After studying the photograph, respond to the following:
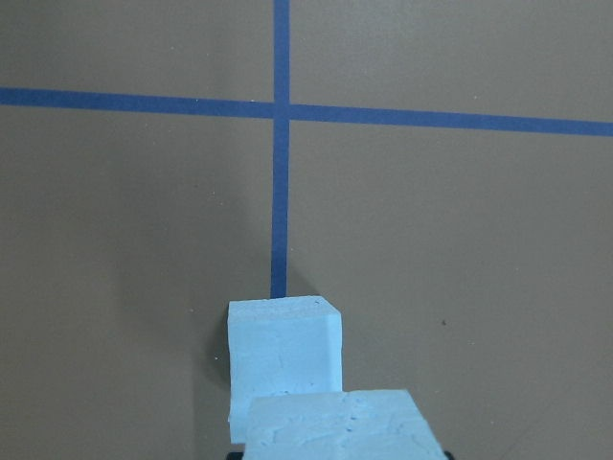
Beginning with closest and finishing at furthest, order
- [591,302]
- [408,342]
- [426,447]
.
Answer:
[426,447] < [408,342] < [591,302]

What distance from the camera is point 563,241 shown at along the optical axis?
31.4cm

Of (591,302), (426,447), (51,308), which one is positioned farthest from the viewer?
(591,302)

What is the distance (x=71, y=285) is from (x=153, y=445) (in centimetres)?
11.0

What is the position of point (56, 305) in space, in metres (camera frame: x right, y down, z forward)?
(-0.148, 0.043, 0.261)

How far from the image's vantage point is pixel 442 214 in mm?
299

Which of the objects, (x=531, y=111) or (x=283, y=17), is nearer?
(x=283, y=17)

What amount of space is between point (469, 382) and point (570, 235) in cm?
12.6

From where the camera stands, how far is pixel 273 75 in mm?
277

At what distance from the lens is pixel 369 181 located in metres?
0.290

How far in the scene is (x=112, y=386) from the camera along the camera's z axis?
10.56 inches

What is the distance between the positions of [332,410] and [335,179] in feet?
0.530

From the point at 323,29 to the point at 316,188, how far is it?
0.100 m

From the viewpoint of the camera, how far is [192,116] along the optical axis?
0.270 meters

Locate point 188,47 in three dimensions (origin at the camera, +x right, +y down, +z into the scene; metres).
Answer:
(-0.071, -0.111, 0.268)

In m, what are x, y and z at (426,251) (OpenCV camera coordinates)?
(0.080, 0.013, 0.298)

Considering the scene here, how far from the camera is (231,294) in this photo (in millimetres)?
278

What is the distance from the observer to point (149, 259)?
26.9 centimetres

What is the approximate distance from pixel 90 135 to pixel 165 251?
8.0cm

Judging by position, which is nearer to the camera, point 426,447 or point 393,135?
point 426,447

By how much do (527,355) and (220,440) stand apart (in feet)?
0.710

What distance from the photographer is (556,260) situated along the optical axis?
0.313 meters
